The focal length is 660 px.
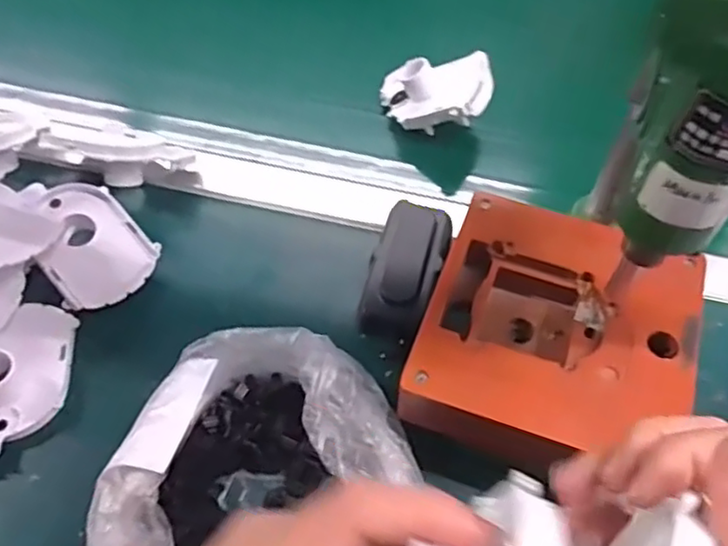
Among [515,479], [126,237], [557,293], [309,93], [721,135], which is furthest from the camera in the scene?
[309,93]

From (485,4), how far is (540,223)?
1270 millimetres

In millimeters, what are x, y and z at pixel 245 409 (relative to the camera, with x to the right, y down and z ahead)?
(-71, 82, 403)

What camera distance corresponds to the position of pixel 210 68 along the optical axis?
1553mm

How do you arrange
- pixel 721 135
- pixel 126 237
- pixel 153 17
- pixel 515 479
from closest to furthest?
pixel 515 479 → pixel 721 135 → pixel 126 237 → pixel 153 17

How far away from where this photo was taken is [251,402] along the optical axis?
1.329ft

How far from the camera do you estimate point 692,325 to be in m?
0.363

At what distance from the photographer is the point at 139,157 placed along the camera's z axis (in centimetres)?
48.9

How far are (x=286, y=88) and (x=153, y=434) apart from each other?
1.344 meters

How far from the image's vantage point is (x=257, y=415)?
0.404m

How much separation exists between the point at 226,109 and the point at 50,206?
119.0 centimetres

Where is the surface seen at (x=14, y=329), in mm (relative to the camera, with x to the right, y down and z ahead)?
(-219, 35, 428)

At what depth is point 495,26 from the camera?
5.098 feet

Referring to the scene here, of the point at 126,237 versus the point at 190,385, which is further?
the point at 126,237

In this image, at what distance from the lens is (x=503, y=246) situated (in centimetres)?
40.0

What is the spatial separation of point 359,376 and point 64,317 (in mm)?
200

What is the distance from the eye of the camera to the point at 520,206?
41.9 centimetres

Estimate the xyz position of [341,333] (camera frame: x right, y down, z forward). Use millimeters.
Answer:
(-15, 41, 443)

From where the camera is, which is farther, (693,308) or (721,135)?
(693,308)

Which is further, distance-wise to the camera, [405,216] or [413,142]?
[413,142]

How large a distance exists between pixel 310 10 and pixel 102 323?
1216 mm

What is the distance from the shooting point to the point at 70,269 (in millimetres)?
447

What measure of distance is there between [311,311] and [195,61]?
125.2 cm
